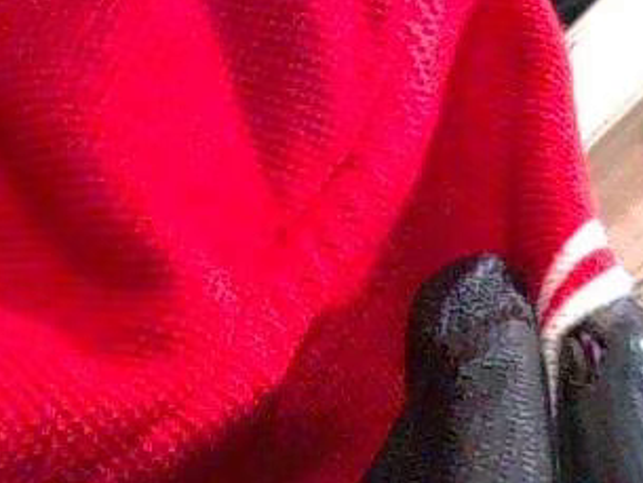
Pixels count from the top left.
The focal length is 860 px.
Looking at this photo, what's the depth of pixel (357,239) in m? ~0.093 m
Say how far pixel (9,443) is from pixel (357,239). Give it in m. ~0.040 m
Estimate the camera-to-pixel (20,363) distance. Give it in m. ~0.071 m
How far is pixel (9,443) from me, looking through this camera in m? ~0.067 m
